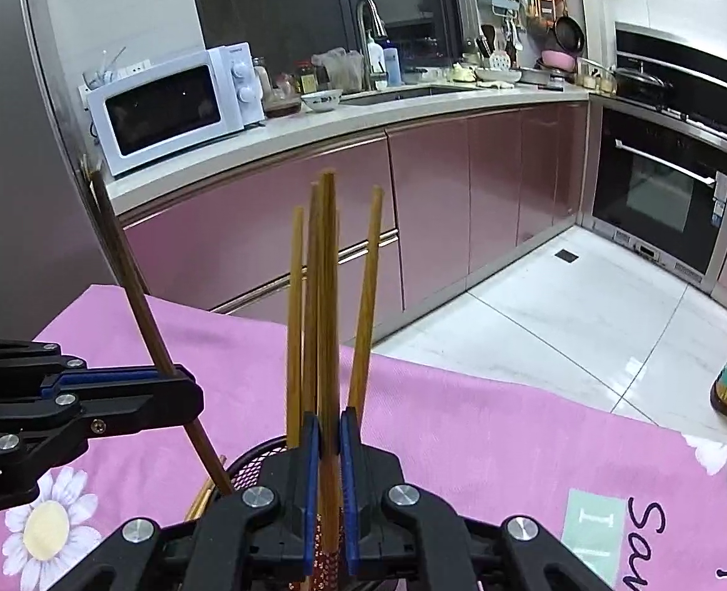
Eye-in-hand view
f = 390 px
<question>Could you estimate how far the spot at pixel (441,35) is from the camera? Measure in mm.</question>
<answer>1791mm.</answer>
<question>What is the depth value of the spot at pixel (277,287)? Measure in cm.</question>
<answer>99cm.</answer>
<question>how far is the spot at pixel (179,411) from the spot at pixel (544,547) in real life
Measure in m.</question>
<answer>0.12m.</answer>
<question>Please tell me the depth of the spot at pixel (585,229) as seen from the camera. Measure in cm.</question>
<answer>197cm.</answer>
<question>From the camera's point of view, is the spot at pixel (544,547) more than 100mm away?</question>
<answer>No.</answer>
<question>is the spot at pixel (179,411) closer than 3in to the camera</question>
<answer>No.</answer>
